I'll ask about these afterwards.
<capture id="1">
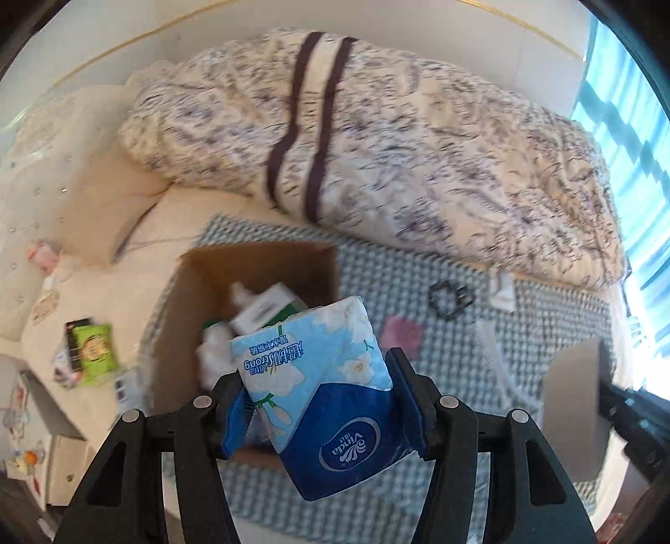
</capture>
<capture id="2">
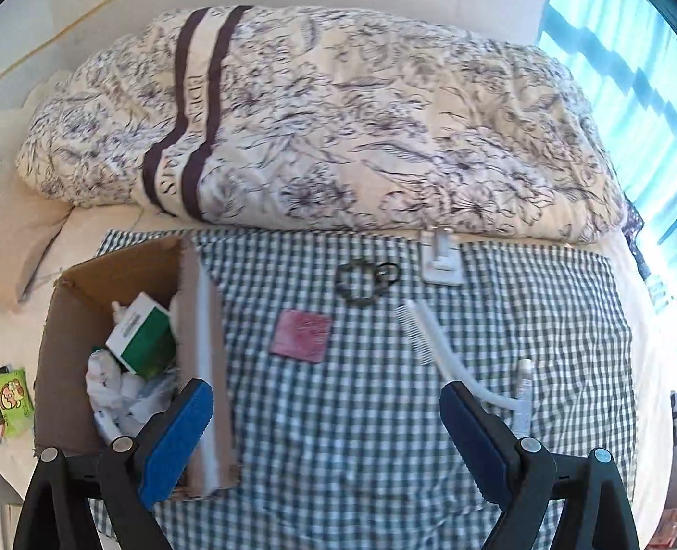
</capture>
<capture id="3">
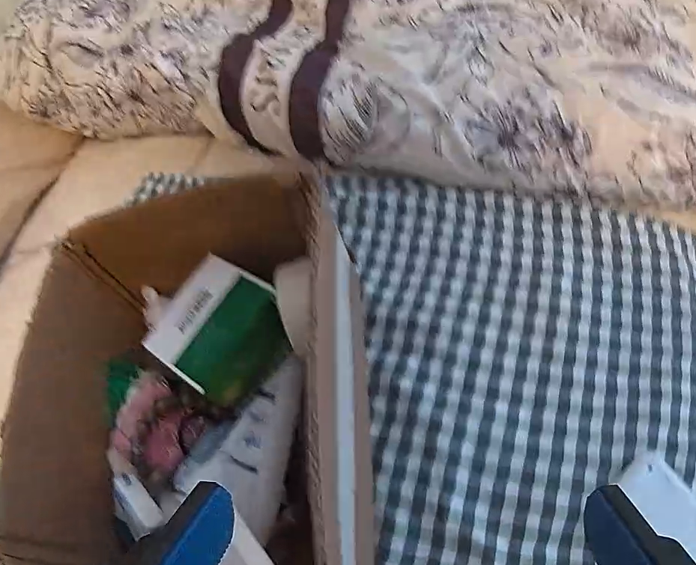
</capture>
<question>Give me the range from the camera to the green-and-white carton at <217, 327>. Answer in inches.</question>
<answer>12.4 in, roughly.</answer>
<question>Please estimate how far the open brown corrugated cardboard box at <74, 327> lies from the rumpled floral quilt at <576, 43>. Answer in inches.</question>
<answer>Close to 21.2 in.</answer>
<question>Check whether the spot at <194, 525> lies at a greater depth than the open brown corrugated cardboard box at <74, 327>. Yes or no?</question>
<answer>No</answer>
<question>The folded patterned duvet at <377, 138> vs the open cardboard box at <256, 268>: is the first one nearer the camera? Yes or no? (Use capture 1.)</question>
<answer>No</answer>
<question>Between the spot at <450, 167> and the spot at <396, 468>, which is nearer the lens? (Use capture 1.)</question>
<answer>The spot at <396, 468>, by the look of it.</answer>
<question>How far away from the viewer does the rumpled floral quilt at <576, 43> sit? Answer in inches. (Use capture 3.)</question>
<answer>It's about 15.8 in away.</answer>
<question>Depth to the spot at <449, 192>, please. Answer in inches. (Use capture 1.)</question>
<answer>It's roughly 17.8 in from the lens.</answer>
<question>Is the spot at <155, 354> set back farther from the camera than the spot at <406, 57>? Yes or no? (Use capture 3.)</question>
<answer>No</answer>
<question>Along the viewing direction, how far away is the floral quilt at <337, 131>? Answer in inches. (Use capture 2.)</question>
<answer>It's roughly 19.1 in from the lens.</answer>
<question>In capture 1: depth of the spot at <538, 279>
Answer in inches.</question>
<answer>Maybe 16.8 in.</answer>
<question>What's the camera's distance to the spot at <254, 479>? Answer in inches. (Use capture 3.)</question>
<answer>About 10.6 in from the camera.</answer>
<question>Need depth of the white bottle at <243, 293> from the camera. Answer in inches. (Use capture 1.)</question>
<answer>Depth: 16.0 in.</answer>
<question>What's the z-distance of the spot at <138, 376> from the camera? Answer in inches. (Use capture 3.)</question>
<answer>It's about 13.8 in away.</answer>
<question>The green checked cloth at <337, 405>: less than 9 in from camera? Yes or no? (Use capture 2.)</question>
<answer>No</answer>
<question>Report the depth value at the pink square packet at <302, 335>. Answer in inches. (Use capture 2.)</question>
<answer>It's 15.2 in away.</answer>
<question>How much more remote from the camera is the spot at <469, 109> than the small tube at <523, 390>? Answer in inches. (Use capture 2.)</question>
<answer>That's about 5.8 in.</answer>
